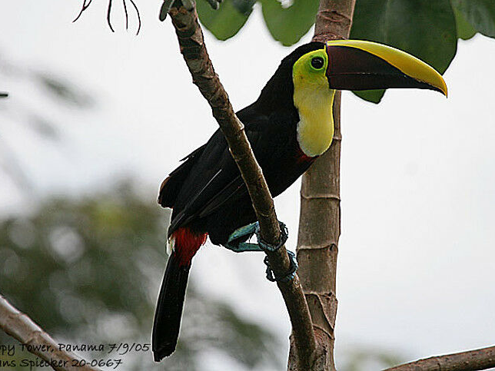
Q: Depth estimate for the toucan near x=274, y=148, please. In meters, please.
A: around 1.44 m
